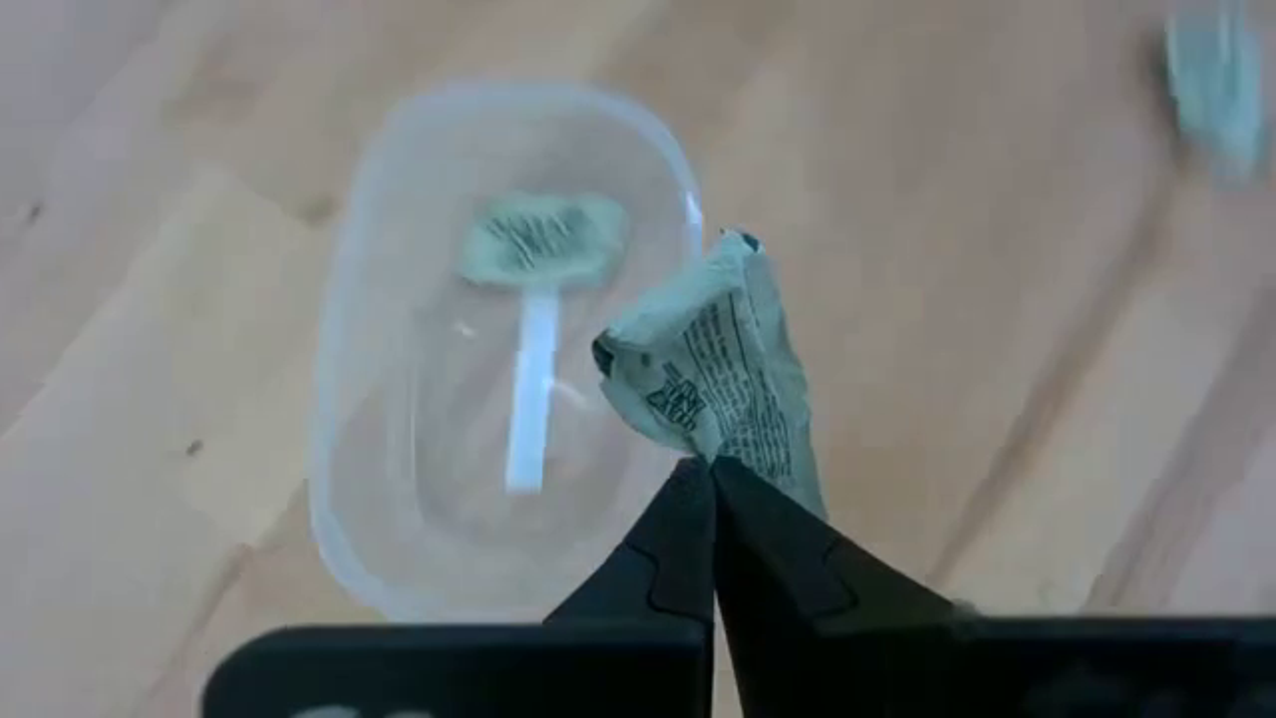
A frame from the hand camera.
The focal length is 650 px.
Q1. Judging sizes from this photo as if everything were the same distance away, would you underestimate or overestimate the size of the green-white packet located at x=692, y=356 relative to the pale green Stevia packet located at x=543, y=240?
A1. overestimate

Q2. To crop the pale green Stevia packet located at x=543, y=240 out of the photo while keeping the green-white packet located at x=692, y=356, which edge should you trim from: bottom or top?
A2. top

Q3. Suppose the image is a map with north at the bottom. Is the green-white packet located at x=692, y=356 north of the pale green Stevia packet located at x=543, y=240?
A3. yes

